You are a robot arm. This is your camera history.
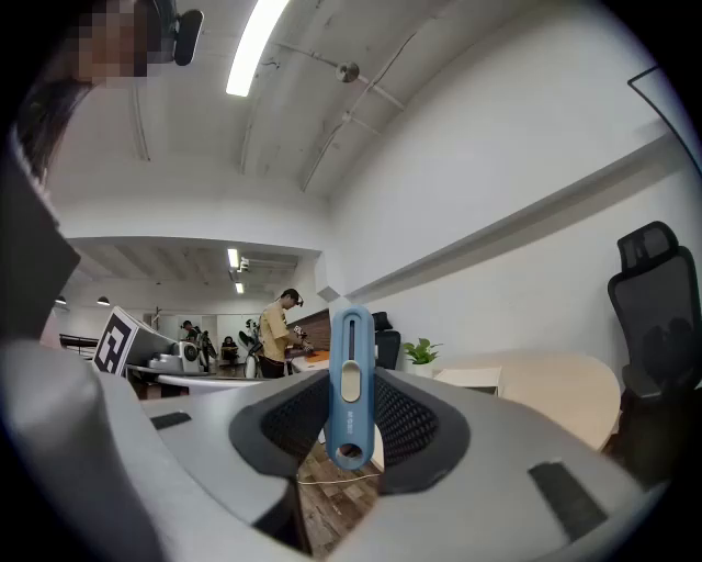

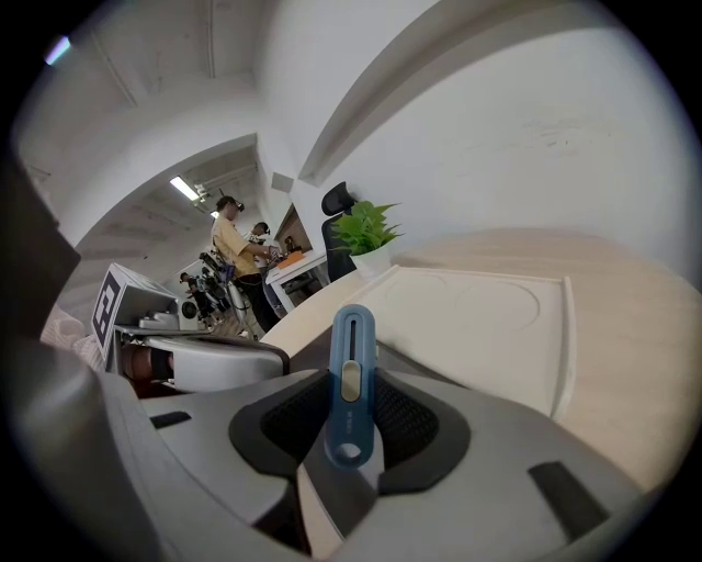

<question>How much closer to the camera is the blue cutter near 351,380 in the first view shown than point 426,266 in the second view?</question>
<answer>0.34 meters</answer>
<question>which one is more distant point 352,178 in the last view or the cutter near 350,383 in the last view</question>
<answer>Point 352,178 in the last view</answer>
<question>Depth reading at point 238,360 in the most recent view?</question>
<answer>0.09 meters</answer>
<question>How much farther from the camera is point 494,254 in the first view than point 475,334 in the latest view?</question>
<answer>0.72 meters</answer>
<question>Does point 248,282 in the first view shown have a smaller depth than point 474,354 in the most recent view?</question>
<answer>No</answer>
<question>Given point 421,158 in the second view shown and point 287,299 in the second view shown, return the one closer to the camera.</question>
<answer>Point 421,158 in the second view shown</answer>
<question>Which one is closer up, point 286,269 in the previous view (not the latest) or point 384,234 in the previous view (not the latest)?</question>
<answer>Point 384,234 in the previous view (not the latest)</answer>
